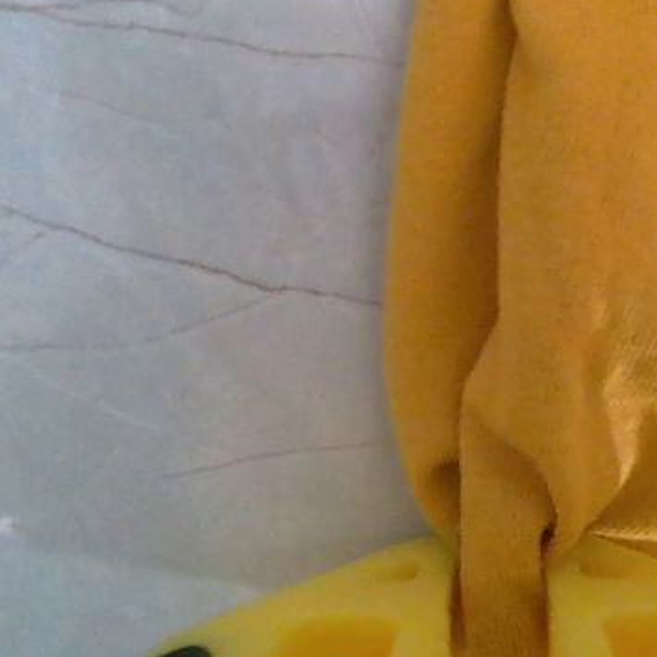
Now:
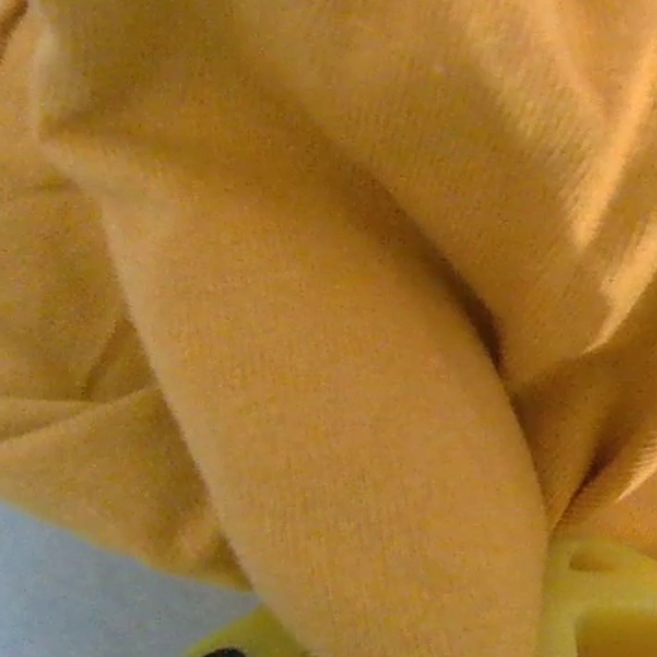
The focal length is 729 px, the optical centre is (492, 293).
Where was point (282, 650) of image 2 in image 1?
on the gripper
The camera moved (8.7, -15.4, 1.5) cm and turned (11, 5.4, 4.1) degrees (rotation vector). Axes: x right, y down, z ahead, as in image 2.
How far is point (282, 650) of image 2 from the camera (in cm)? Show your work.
In image 1: it moves with the camera, so can't triangulate
Depth by eye ≈ 6.2 cm
